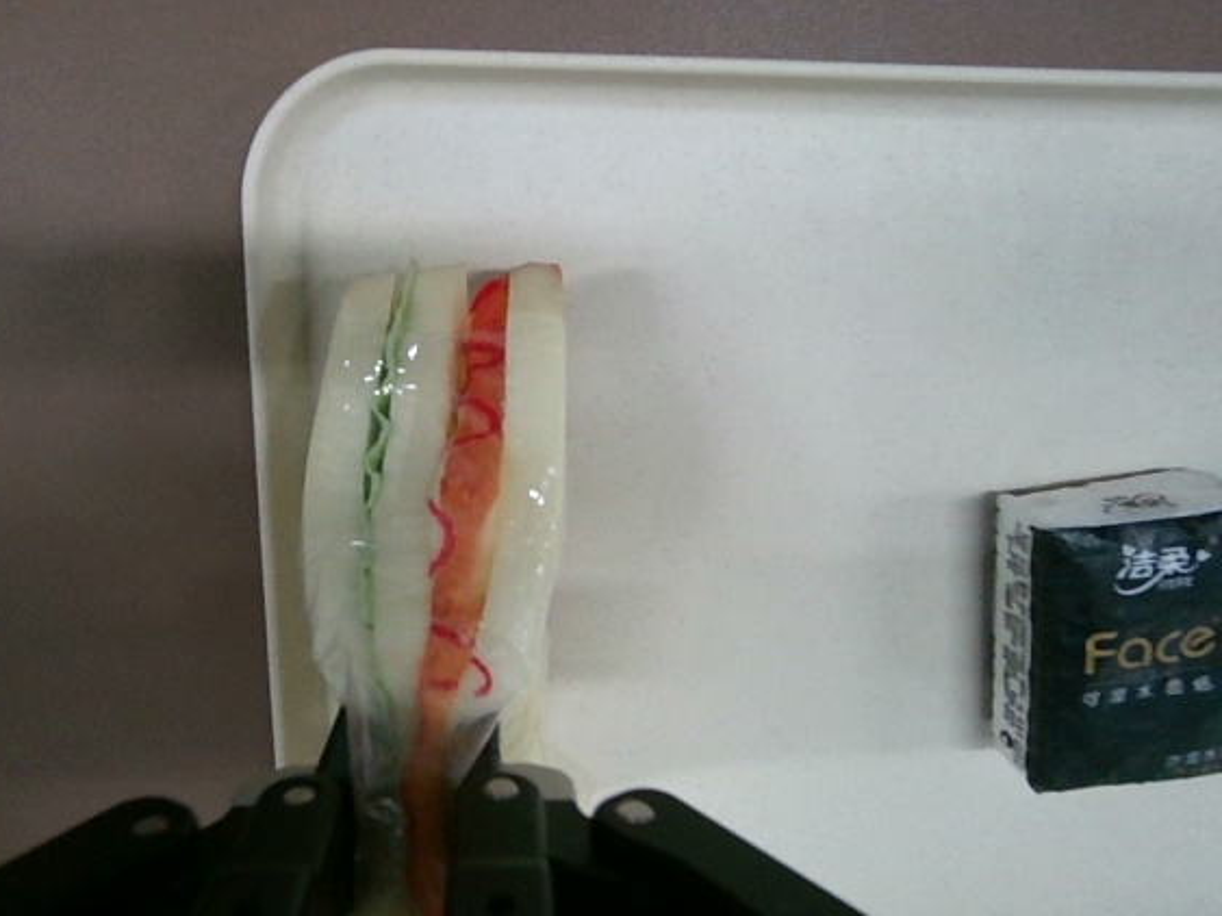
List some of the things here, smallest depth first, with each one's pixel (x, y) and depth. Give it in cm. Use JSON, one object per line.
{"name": "black tissue pack", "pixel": [1108, 654], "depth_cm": 20.5}
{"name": "white plastic tray", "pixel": [821, 313], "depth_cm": 20.9}

